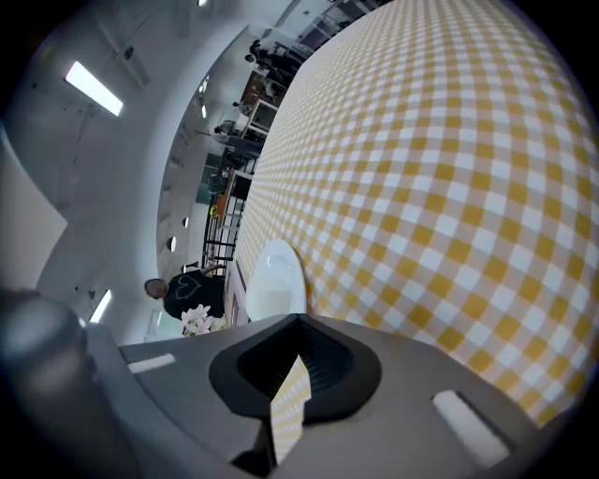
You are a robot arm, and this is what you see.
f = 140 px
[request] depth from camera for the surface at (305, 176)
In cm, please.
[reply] 19.6 cm
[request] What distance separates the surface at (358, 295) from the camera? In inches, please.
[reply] 4.1 in
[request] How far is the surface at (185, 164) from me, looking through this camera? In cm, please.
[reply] 320.8 cm
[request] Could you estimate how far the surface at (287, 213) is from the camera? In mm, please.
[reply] 223 mm
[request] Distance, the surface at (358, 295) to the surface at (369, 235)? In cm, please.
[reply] 4.9 cm
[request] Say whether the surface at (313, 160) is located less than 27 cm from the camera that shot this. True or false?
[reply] true
